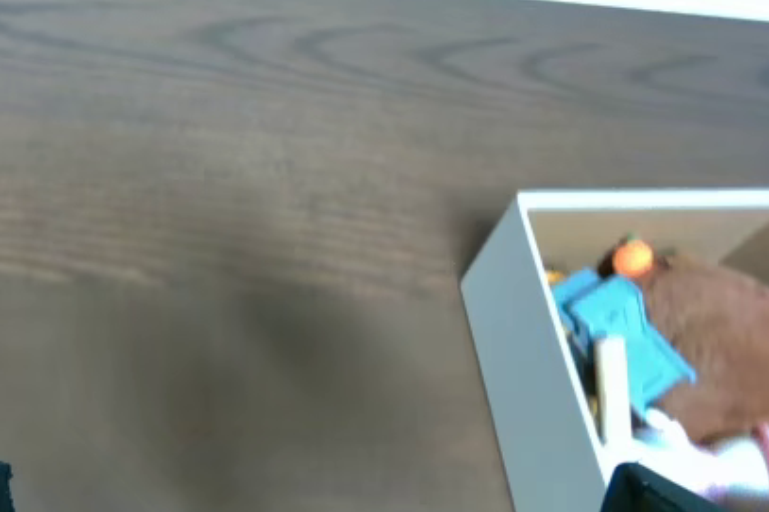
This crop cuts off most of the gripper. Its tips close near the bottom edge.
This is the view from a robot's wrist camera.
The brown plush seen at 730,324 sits 329 mm from the camera.
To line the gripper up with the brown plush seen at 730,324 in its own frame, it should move 233 mm right and 94 mm down.
